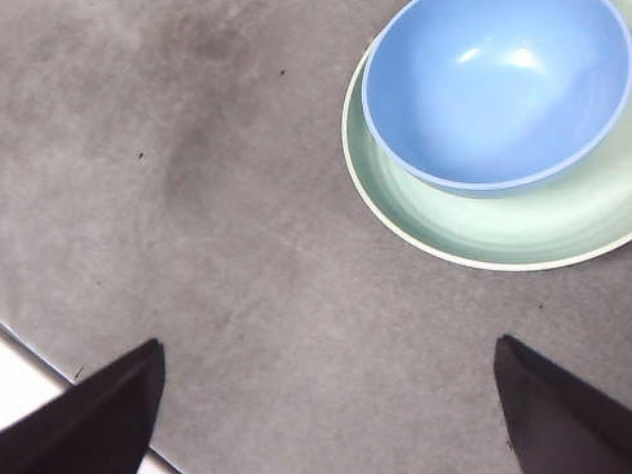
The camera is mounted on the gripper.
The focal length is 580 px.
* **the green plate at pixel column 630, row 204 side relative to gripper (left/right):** right
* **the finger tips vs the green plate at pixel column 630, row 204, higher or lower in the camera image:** lower
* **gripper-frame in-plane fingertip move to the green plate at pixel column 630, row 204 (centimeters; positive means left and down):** [-15.6, 3.3]
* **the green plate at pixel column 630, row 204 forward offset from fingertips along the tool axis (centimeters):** 18.3
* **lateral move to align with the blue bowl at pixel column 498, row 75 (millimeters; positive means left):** -106
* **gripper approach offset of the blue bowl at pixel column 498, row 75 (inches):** 10.7
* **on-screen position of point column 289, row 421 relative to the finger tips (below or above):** below
